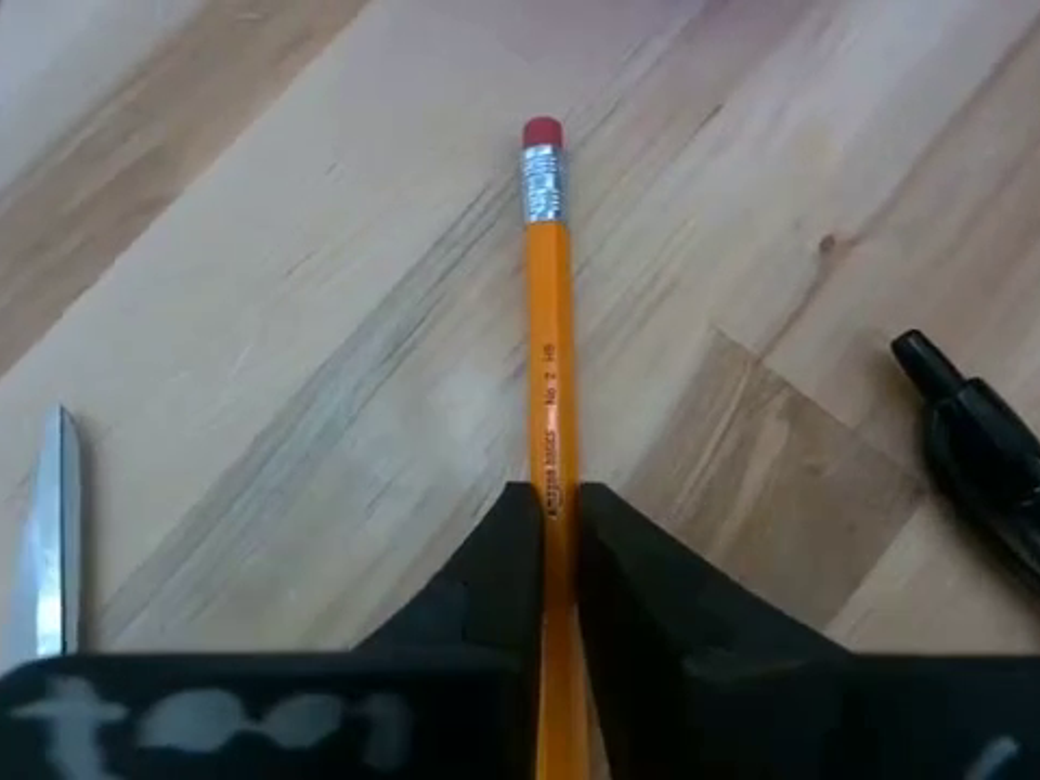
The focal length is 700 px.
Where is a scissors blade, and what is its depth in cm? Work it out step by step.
Pixel: (46, 609)
Edges: (21, 534), (81, 543)
Size in the image = √((81 - 21)² + (543 - 534)²) = 61 px
Physical size ≈ 1.0 cm
Distance from the camera = focal length · physical size / size in the image = 700 · 1.0 / 61 = 11.5 cm
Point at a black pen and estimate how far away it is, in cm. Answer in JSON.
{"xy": [995, 469], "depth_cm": 9.8}
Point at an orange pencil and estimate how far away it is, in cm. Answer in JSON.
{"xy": [551, 326], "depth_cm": 11.0}
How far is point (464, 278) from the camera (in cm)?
11.7
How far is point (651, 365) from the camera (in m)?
0.111
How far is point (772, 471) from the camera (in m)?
0.107
